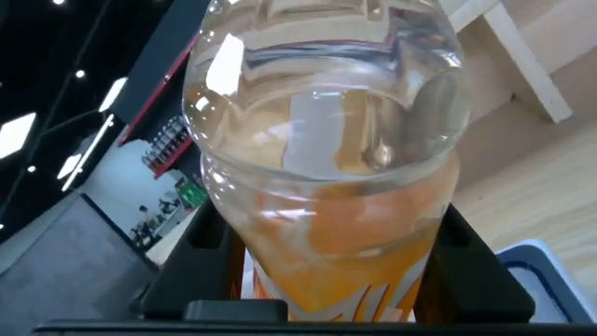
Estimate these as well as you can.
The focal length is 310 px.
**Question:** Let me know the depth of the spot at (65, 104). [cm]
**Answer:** Approx. 323.7 cm

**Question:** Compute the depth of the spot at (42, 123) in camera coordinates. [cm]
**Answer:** Approx. 321.2 cm

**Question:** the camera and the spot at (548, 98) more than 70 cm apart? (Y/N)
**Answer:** N

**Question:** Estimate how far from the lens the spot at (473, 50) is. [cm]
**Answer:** Approx. 39.1 cm

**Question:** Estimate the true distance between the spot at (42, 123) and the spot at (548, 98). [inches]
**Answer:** Approx. 163.0 in

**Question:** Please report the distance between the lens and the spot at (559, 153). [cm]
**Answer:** Approx. 32.5 cm

